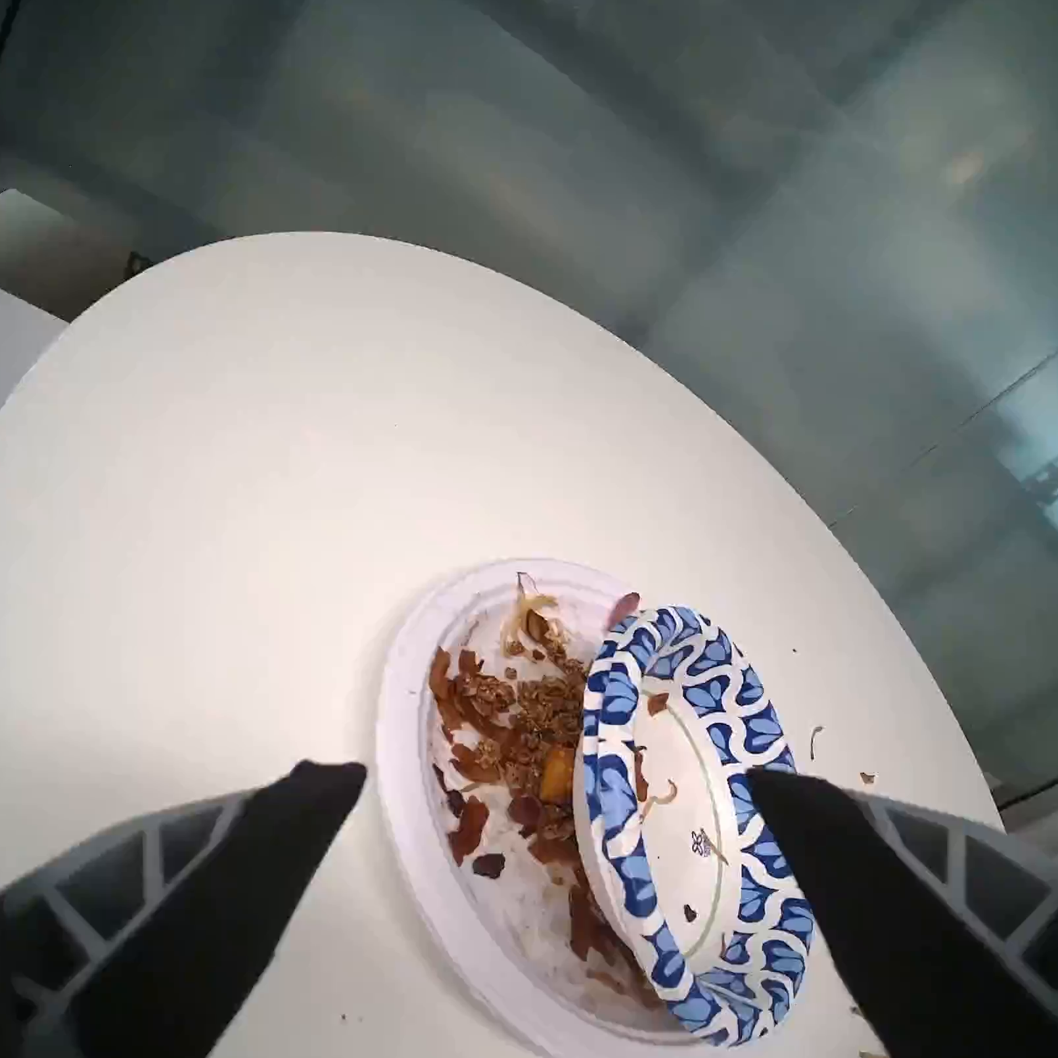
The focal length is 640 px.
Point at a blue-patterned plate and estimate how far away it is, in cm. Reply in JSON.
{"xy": [694, 883], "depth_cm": 30.4}
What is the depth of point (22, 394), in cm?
23.3
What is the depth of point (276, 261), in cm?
40.0
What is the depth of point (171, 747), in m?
0.202
